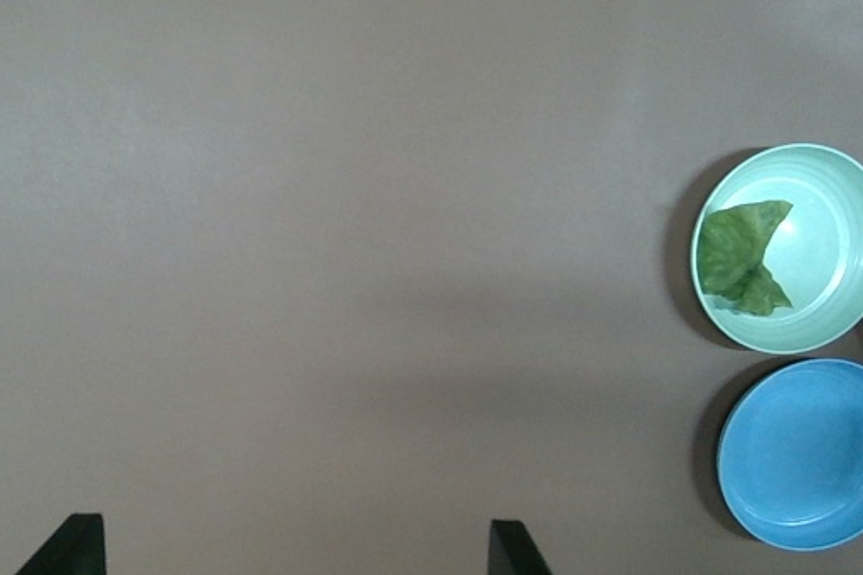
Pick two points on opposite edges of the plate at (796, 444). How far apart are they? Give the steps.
Physical size ≈ 19.1 cm
Opposite edges: (795, 363), (795, 548)
Size in the image = 548 − 363 = 185 px
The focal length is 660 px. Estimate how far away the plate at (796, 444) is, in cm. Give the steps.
Depth = focal length × physical size ÷ size in the image = 660 × 19.1 ÷ 185 = 68.1 cm
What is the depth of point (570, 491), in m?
0.66
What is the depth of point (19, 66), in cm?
57.3
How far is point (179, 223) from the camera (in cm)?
59.9
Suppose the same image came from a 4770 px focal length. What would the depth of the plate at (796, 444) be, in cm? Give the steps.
Depth = focal length × physical size ÷ size in the image = 4770 × 19.1 ÷ 185 = 492.5 cm
